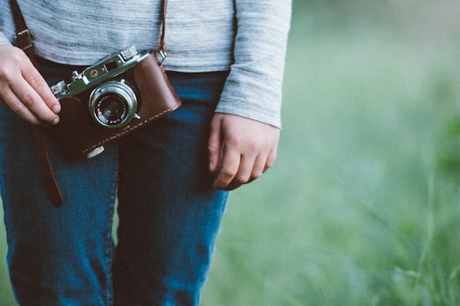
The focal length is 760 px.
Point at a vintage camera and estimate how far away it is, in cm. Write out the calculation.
Location: (111, 100)
Endpoints: (56, 134), (162, 70)
Apparent size = sqrt((162 - 56)^2 + (134 - 70)^2) = 124 px
Actual size: about 12.7 cm
Distance = focal length * actual size / apparent size = 760 * 12.7 / 124 = 77.8 cm
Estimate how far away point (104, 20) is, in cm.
78.6
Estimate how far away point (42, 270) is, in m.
0.812
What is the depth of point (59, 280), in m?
0.813
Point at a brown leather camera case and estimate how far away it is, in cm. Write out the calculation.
Location: (97, 135)
Endpoints: (57, 141), (168, 81)
Apparent size = sqrt((168 - 57)^2 + (141 - 81)^2) = 126 px
Actual size: about 13.1 cm
Distance = focal length * actual size / apparent size = 760 * 13.1 / 126 = 79.0 cm
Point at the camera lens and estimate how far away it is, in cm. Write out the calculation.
Location: (113, 103)
Endpoints: (93, 116), (134, 92)
Apparent size = sqrt((134 - 93)^2 + (116 - 92)^2) = 48 px
Actual size: about 4.9 cm
Distance = focal length * actual size / apparent size = 760 * 4.9 / 48 = 77.6 cm
